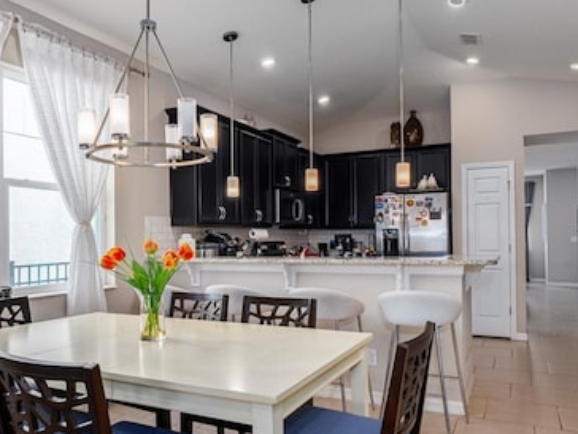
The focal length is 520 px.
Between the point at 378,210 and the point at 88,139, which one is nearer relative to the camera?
the point at 88,139

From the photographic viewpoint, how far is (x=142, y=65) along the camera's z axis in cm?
448

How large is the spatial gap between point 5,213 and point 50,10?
4.71 ft

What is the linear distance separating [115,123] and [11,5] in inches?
72.2

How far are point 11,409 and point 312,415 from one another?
3.62ft

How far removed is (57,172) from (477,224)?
178 inches

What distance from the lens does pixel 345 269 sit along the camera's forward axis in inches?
148

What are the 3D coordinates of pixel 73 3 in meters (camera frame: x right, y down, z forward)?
(-1.47, -1.45, 3.53)

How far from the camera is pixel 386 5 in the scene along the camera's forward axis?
4.26 m

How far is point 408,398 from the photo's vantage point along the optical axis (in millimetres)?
1764

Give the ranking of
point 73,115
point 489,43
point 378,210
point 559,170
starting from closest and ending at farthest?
point 73,115
point 489,43
point 378,210
point 559,170

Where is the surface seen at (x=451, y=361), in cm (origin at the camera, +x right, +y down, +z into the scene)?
(113, 100, 360)

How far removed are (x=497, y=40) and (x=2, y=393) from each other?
4673 mm

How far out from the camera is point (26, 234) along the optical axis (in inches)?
139

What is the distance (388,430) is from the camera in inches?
63.7

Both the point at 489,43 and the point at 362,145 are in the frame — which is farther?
the point at 362,145

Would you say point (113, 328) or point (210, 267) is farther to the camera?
point (210, 267)

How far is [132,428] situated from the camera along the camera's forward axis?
78.5 inches

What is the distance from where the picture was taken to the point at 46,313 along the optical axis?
3568 mm

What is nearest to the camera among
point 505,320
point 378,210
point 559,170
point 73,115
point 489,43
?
point 73,115

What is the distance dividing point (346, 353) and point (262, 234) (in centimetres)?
387

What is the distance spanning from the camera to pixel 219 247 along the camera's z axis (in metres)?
5.02

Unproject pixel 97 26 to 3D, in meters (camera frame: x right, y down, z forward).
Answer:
(-1.44, -1.43, 3.90)
